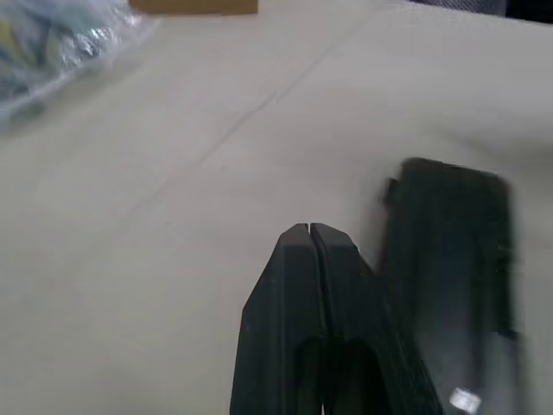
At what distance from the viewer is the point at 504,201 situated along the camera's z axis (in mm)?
244

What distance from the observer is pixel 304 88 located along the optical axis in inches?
15.87

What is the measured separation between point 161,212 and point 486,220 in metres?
0.246

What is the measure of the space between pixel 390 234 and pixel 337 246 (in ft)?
0.557

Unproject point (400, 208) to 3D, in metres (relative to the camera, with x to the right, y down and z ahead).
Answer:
(0.088, 0.000, 0.243)

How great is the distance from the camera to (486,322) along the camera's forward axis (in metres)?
0.193

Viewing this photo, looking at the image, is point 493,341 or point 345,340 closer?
point 345,340

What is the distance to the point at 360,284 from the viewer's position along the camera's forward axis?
66 millimetres

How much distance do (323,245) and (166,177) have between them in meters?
0.264

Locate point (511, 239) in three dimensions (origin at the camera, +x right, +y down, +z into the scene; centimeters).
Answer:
(15.8, 2.1, 22.7)

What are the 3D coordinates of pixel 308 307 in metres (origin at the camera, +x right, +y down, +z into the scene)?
(0.006, 0.018, 0.060)

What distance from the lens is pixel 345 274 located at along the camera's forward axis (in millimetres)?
67

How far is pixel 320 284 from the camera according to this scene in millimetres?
65

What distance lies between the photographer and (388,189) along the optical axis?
0.884 feet

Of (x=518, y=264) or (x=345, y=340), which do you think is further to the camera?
(x=518, y=264)

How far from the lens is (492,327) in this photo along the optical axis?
0.192 metres

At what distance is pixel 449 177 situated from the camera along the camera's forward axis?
25.7 cm

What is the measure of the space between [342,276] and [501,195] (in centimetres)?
23.5
